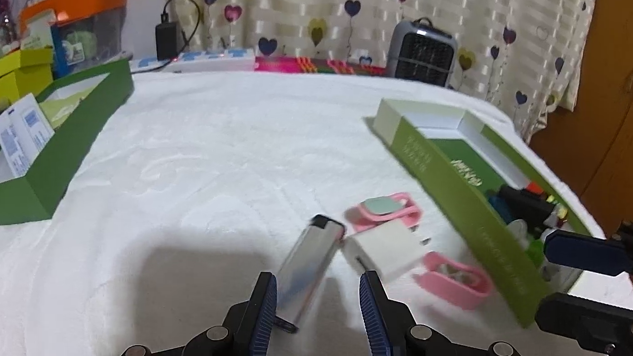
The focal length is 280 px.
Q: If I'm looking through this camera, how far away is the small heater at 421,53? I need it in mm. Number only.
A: 388
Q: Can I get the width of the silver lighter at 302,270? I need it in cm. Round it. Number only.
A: 2
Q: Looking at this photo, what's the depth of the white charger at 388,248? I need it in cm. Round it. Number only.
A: 15
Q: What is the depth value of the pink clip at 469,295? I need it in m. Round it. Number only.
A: 0.14
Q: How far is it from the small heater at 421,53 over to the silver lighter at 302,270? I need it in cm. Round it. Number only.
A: 42
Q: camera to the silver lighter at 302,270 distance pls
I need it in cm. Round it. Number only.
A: 15
